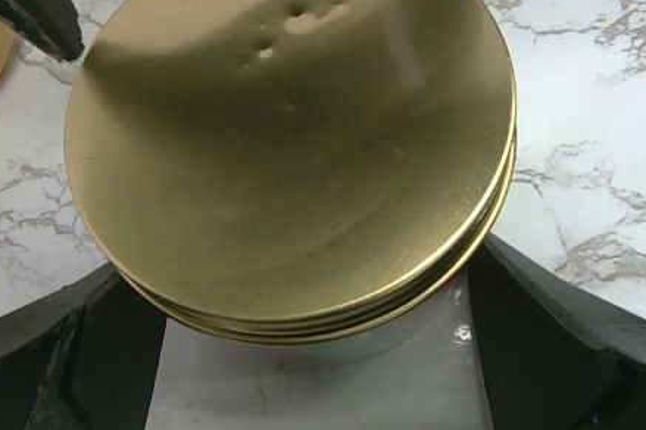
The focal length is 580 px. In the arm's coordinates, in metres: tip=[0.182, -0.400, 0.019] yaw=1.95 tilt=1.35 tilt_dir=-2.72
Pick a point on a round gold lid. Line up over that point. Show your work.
Round gold lid: at (292, 112)
Where the gripper would land: (321, 249)
Offset right in the image ≈ 0.007 m, ignoring height (the point only appears left of the landing spot because of the viewpoint)
Offset up in the image ≈ 0.004 m
Image right, in the arm's axes = (cos(yaw), sin(yaw)) = (cos(1.95), sin(1.95)) = (-0.370, 0.929)
Image up, in the arm's axes = (-sin(yaw), cos(yaw)) = (-0.929, -0.370)
Move = offset right · image right + offset up · image up = 0.007 · (-0.370, 0.929) + 0.004 · (-0.929, -0.370) = (-0.006, 0.005) m
New position = tip + move = (0.182, -0.400) + (-0.006, 0.005) = (0.176, -0.395) m
Distance to move = √((-0.006)² + 0.005²) = 0.008 m
Lined up to begin with (within 0.02 m)? 0.008 < 0.02, so yes
